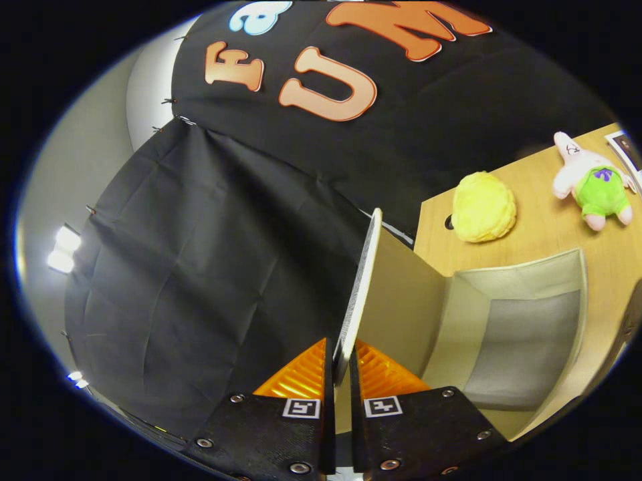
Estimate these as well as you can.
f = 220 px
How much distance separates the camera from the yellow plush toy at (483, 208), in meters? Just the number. 0.350
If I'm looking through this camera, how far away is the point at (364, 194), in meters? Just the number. 1.011
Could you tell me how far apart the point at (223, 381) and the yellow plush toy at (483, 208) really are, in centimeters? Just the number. 107.7
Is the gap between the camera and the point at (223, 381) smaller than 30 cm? No
